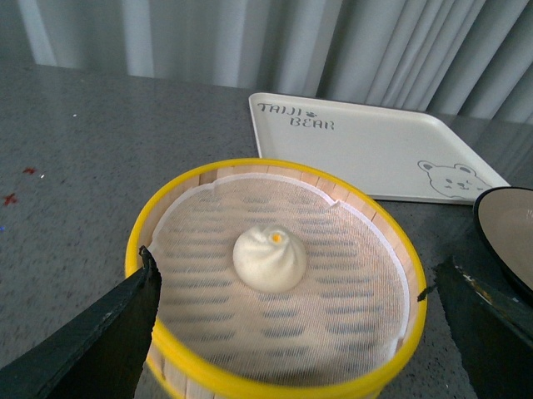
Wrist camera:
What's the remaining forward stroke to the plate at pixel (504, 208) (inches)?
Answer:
10.4 inches
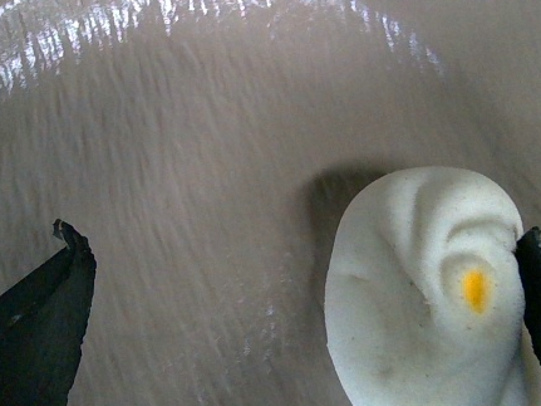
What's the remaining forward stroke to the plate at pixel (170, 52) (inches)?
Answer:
2.3 inches
